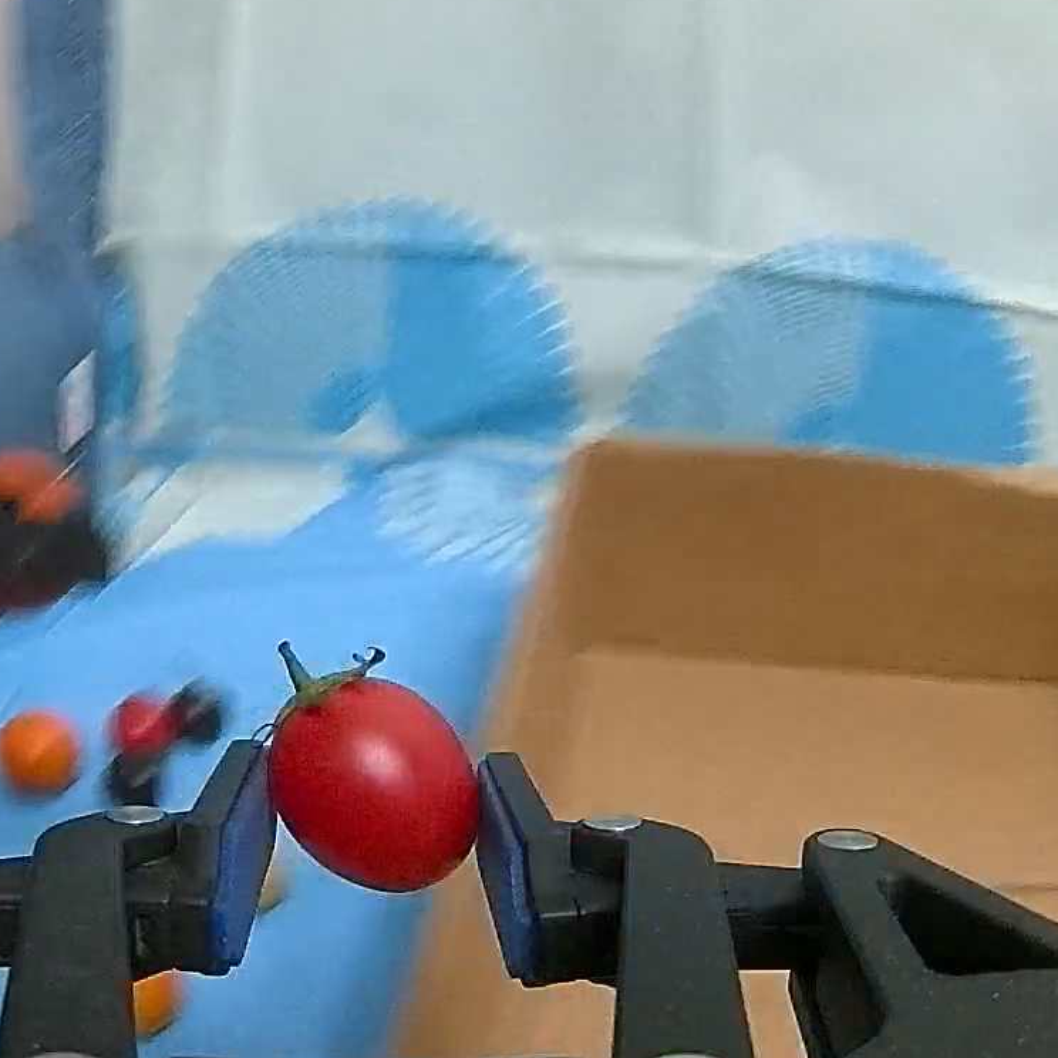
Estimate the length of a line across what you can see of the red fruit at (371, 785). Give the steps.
True size: about 2.7 cm
Opposite edges: (364, 885), (380, 681)
Apparent size = sqrt((380 - 364)^2 + (885 - 681)^2) = 205 px
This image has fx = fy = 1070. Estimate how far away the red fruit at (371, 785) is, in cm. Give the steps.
Depth = focal length * true size / apparent size = 1070 * 2.7 / 205 = 14.1 cm
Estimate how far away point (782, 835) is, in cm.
36.1
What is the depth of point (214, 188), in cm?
67.2
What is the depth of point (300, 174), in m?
0.66
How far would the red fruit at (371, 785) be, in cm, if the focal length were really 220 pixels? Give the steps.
Depth = focal length * true size / apparent size = 220 * 2.7 / 205 = 2.9 cm
